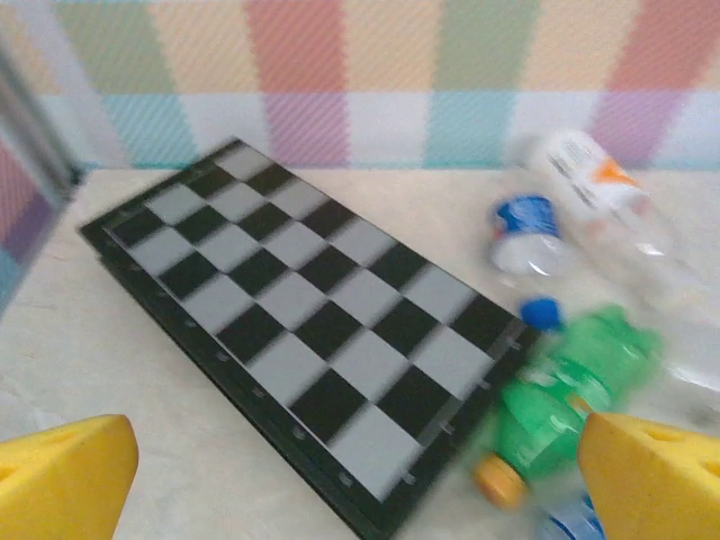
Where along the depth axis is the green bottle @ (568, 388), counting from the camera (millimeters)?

Roughly 269 millimeters from the viewpoint.

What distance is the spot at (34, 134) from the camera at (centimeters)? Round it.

That's 48 centimeters.

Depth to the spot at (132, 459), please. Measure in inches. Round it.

Its depth is about 4 inches.

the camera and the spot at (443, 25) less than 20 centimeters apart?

No.

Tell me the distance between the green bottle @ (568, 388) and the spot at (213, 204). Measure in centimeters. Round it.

Somewhere around 32 centimeters.

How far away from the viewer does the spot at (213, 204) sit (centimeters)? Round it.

The camera is 40 centimeters from the spot at (213, 204).

